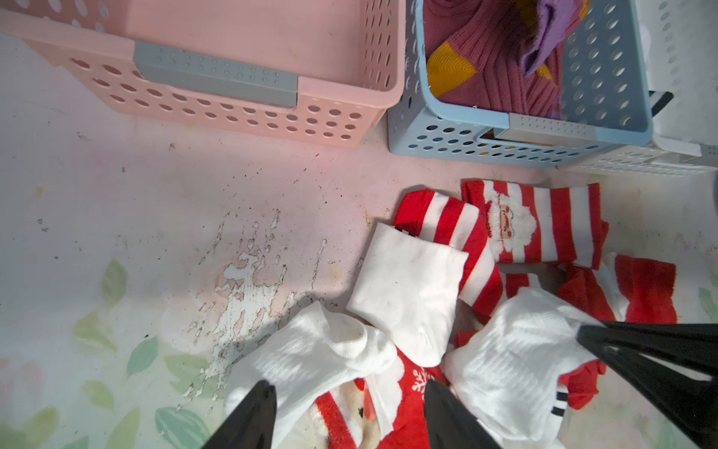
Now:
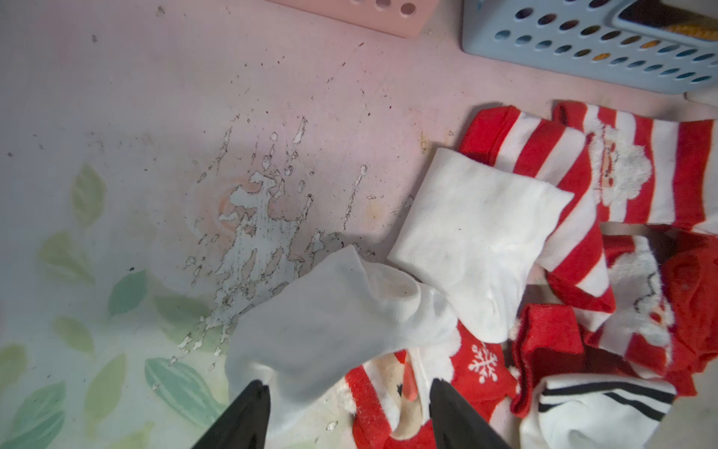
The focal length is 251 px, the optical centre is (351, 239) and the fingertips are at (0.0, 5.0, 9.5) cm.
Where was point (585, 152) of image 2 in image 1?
[479, 219]
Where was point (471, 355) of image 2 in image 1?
[413, 378]
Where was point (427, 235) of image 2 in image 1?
[374, 288]
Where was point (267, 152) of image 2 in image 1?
[251, 237]
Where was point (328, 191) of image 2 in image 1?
[298, 261]
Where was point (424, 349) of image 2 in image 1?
[377, 377]
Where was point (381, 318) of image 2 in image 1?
[339, 356]
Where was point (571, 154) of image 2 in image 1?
[470, 222]
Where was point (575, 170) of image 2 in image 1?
[475, 232]
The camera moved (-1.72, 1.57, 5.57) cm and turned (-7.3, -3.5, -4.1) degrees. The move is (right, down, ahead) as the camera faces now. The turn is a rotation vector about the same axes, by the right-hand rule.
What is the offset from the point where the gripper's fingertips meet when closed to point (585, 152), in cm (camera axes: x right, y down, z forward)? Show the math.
In image 1: (479, 219)
Lens distortion: small
Corrected for the turn = (479, 219) rotated by (7.3, 3.5, 4.1) degrees = (504, 195)
Disparity in x = 504 - 585 = -81 px
Pixels from centre = 504 - 351 = 153 px
Depth = (focal length * move right - pixels from centre * move ahead) / disparity = (251 * (-1.72) - 153 * 5.57) / (-81) = (-431.72 - 852.21) / (-81) = -1283.93 / (-81) = 15.9 cm
Right of the camera: about 14.8 cm
Down from the camera: about -5.2 cm
Offset = (right, down, depth) - fingertips = (14.8, -5.2, 15.9) - (0.0, 5.0, 9.5) = (14.8, -10.2, 6.4) cm
Would closing now pinch that exact spot? no
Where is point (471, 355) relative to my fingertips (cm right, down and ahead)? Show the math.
In image 1: (413, 378)
Lens distortion: small
Corrected for the turn = (413, 378) rotated by (7.3, 3.5, 4.1) degrees = (417, 345)
Disparity in x = 417 - 471 = -54 px
Pixels from centre = 417 - 351 = 66 px
Depth = (focal length * move right - pixels from centre * move ahead) / disparity = (251 * (-1.72) - 66 * 5.57) / (-54) = (-431.72 - 367.62) / (-54) = -799.34 / (-54) = 14.8 cm
Right of the camera: about 7.1 cm
Down from the camera: about 6.4 cm
Offset = (right, down, depth) - fingertips = (7.1, 6.4, 14.8) - (0.0, 5.0, 9.5) = (7.1, 1.4, 5.3) cm
Would closing now pinch that exact spot? no
